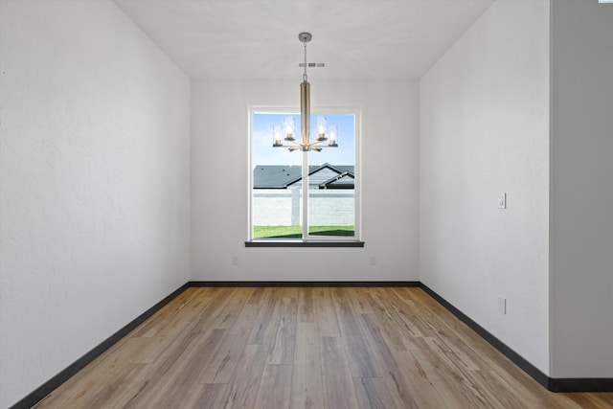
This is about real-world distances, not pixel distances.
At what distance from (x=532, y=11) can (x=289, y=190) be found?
3.19 metres

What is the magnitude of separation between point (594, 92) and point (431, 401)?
201cm

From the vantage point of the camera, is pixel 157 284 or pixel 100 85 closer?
pixel 100 85

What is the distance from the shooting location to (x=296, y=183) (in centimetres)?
474

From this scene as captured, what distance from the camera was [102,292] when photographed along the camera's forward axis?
256 cm

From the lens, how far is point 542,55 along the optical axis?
2.12 metres

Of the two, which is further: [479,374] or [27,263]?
[479,374]

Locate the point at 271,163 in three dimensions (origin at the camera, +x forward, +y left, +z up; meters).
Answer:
(4.71, 0.47, 0.56)

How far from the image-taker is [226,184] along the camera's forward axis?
4.46 metres

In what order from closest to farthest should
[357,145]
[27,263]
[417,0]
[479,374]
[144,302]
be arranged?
[27,263]
[479,374]
[417,0]
[144,302]
[357,145]

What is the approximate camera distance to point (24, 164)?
186cm

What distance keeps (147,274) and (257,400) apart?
189 centimetres

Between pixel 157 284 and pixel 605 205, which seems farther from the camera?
pixel 157 284

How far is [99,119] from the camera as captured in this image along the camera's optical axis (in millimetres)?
2533

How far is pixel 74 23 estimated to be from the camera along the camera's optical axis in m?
2.26

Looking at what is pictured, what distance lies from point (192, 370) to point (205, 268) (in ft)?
7.46

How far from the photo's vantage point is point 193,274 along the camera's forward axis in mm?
4473

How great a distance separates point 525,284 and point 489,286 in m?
0.49

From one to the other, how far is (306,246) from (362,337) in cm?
181

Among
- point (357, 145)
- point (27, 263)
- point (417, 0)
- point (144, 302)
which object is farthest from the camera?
point (357, 145)

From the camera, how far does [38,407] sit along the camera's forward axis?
1.88m

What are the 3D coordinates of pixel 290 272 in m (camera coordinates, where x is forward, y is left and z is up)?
(4.50, 0.20, -0.88)

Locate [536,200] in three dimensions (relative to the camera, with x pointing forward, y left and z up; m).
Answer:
(2.17, -1.44, 0.02)
